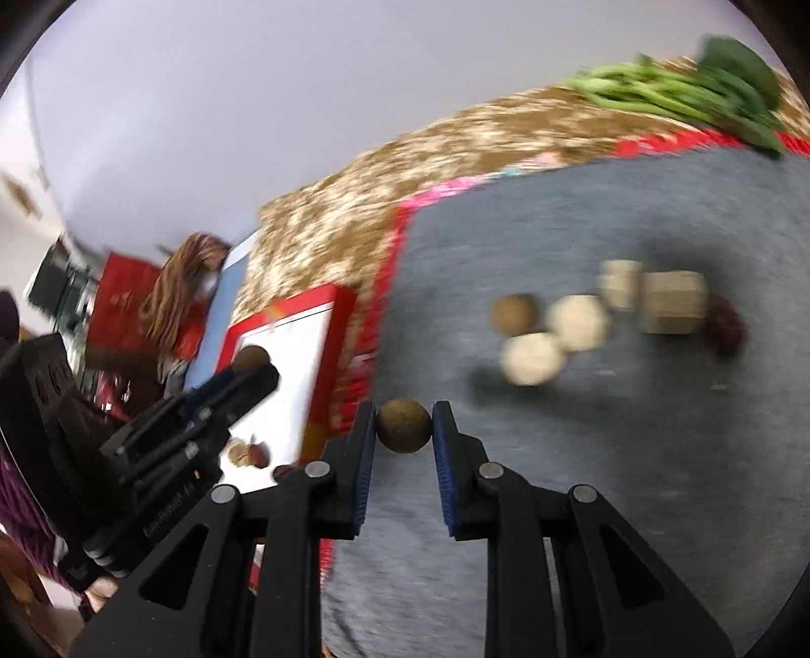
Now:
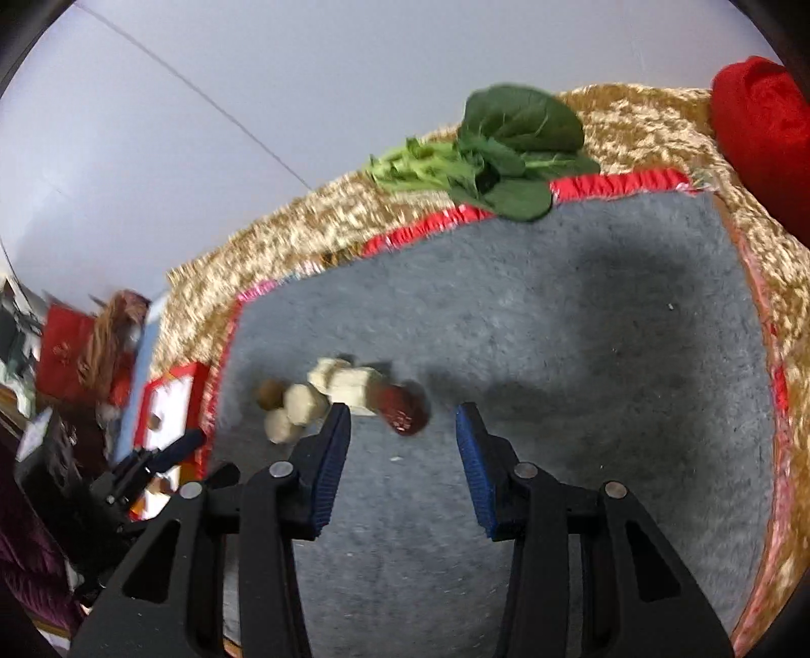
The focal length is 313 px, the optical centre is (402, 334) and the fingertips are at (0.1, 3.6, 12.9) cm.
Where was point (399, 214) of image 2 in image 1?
[644, 124]
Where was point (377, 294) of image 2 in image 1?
[652, 196]
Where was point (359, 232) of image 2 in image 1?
[589, 138]
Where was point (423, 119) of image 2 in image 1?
[618, 52]
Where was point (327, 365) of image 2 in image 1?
[626, 268]
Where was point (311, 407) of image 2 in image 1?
[603, 325]
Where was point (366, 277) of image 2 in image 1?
[630, 178]
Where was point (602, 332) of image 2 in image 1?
out of view
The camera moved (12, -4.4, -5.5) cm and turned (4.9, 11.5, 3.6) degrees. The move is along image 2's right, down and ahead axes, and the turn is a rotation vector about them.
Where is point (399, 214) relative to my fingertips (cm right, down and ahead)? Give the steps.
Same point in image 1: (644, 124)
Lens distortion: too large to triangulate
Depth ≈ 21.9 cm
Right of the camera ≈ -0.3 cm
Down from the camera ≈ -8.9 cm
Offset = (right, down, depth) − fingertips = (-0.3, -8.9, 21.9) − (0.1, 3.6, 12.9) = (-0.4, -12.5, 9.0) cm
If I closed now, would that point be between the fingertips? no
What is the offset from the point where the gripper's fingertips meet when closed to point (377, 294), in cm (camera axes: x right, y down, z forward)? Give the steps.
Same point in image 1: (652, 196)
Lens distortion: too large to triangulate
Depth ≈ 20.0 cm
Right of the camera = (x − centre x) × depth / focal length = (377 − 402) × 20.0 / 313 = -1.6 cm
Down from the camera = (y − centre y) × depth / focal length = (294 − 334) × 20.0 / 313 = -2.6 cm
Offset = (right, down, depth) − fingertips = (-1.6, -2.6, 20.0) − (0.1, 3.6, 12.9) = (-1.7, -6.2, 7.1) cm
If I closed now, would that point be between the fingertips? no
